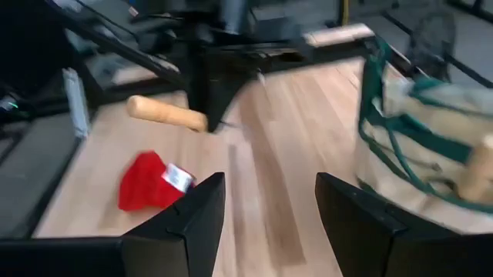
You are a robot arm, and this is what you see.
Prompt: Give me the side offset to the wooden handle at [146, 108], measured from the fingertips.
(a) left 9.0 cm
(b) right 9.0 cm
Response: a

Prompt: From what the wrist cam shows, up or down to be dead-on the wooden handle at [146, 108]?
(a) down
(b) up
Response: b

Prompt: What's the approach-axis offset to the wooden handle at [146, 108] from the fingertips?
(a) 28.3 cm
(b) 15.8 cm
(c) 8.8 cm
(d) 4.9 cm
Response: c

